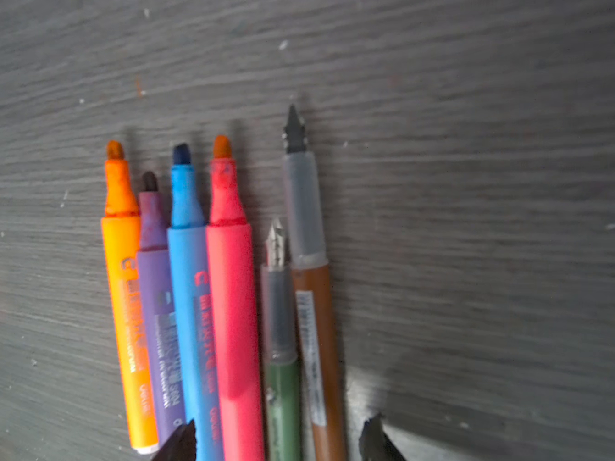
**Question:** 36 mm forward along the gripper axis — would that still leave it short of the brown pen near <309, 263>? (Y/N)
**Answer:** N.

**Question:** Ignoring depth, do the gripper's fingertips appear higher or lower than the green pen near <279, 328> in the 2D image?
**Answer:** Lower.

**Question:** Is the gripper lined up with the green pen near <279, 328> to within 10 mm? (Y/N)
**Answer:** N.

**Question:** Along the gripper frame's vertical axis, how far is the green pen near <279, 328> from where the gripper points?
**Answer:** Up by 0.9 in.

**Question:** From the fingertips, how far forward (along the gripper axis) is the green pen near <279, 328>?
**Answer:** About 0.8 in.

